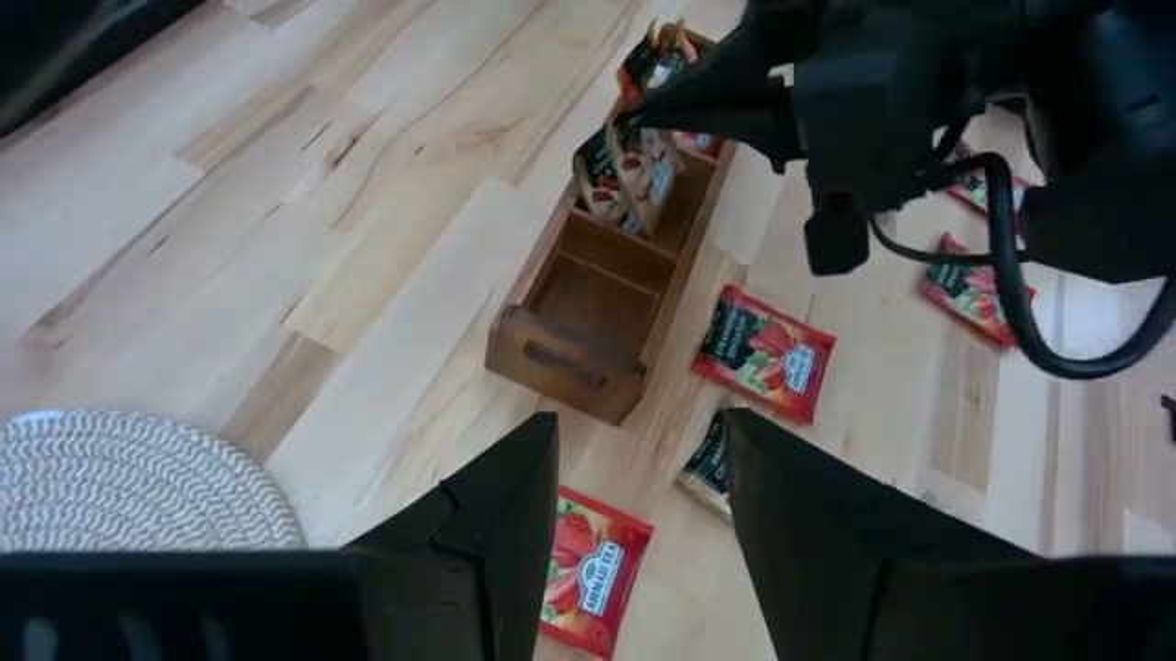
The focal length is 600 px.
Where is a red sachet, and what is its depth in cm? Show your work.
Pixel: (765, 355)
Endpoints: (711, 327), (821, 383)
Size in pixels = sqrt((821 - 711)^2 + (383 - 327)^2) = 123 px
Physical size ≈ 7.2 cm
Distance from the camera = focal length * physical size / size in pixels = 600 * 7.2 / 123 = 35.1 cm
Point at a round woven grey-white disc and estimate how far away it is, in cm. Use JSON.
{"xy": [120, 480], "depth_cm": 25.2}
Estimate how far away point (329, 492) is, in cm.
27.4
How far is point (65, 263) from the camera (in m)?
0.30
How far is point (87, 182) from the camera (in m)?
0.32
